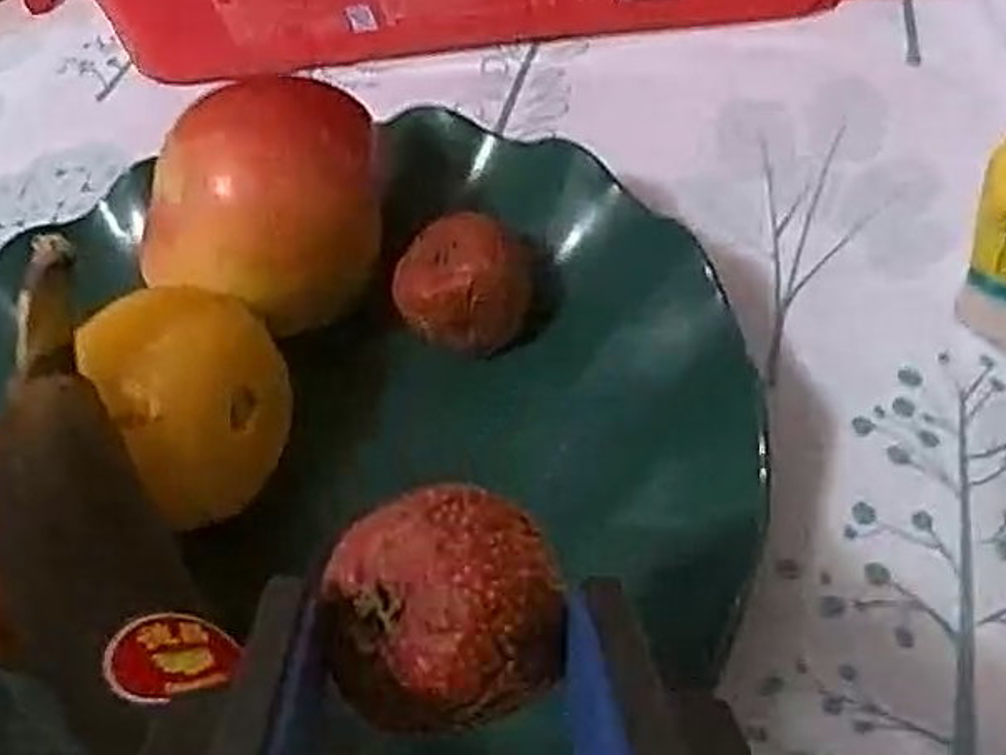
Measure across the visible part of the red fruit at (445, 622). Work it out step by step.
True span ≈ 3.0 cm
Edge pixels: (434, 486), (454, 732)
Apparent span = √((454 − 434)² + (732 − 486)²) = 247 px
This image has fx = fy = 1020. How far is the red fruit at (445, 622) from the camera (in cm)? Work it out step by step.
Distance = focal length × true span / apparent span = 1020 × 3.0 / 247 = 12.4 cm
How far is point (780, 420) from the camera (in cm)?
22.1
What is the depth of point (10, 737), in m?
0.207
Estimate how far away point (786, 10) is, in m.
0.319
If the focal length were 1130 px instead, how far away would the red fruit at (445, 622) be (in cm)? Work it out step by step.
Distance = focal length × true span / apparent span = 1130 × 3.0 / 247 = 13.7 cm
